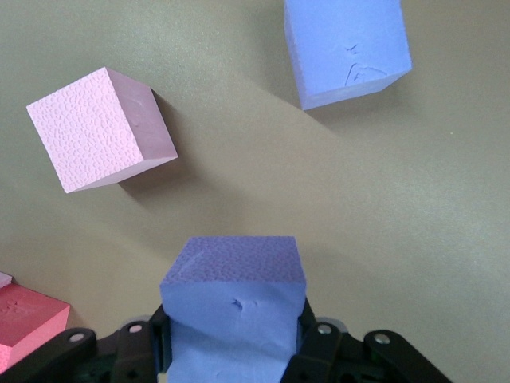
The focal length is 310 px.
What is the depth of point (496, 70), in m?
0.220
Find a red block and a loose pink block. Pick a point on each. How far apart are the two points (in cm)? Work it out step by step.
Red block: at (25, 322), depth ~ 24.7 cm
Loose pink block: at (100, 127), depth ~ 19.0 cm
Gap across the image ~ 17.1 cm
Depth gap = 24.7 - 19.0 = 5.7 cm
Total distance = sqrt(gap across the image**2 + depth gap**2) = sqrt(17.1**2 + 5.7**2) = 18.0 cm
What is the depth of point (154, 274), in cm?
26.8
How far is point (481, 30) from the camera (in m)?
0.217
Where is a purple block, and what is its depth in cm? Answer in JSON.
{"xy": [233, 290], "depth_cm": 12.5}
